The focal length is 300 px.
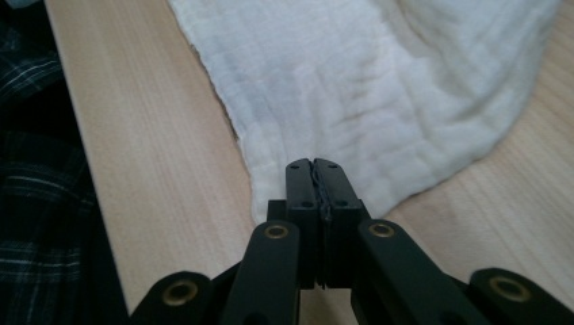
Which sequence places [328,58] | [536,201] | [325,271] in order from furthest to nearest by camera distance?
1. [328,58]
2. [536,201]
3. [325,271]

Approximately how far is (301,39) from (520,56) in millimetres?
94

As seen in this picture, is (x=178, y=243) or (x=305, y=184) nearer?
(x=305, y=184)

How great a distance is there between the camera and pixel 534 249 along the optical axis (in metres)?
0.097

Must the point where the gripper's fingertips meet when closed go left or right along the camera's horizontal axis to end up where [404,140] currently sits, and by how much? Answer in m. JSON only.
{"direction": "right", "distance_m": 0.031}

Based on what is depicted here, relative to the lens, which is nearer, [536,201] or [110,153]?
[536,201]

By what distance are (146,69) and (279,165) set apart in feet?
0.316

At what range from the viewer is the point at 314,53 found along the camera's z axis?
13.9cm

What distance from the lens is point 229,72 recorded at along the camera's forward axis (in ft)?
0.450

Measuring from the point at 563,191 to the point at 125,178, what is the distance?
169 millimetres

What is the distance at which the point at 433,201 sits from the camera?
0.353ft

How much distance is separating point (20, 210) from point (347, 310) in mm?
218

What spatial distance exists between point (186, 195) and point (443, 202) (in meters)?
0.099

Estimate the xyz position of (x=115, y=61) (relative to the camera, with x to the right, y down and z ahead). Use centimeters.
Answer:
(-8.9, -5.3, 15.3)

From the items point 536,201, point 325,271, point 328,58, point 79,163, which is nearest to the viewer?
point 325,271

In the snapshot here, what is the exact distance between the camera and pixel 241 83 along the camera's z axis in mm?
130

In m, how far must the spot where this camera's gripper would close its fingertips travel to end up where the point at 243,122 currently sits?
0.036

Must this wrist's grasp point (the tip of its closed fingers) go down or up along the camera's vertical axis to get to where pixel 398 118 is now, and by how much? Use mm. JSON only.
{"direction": "up", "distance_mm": 22}

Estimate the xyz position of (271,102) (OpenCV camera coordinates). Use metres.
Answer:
(-0.006, -0.024, 0.116)

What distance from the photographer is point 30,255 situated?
18.7 centimetres

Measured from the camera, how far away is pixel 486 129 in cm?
11.4

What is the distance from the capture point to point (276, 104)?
114 mm

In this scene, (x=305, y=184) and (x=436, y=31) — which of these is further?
(x=436, y=31)

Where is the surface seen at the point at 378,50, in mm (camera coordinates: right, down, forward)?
(41, -49, 130)

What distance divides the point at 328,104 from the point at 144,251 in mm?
91

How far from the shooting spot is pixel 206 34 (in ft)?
0.493

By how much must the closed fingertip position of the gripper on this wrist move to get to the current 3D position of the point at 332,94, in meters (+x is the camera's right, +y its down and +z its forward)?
(0.009, -0.033, 0.002)
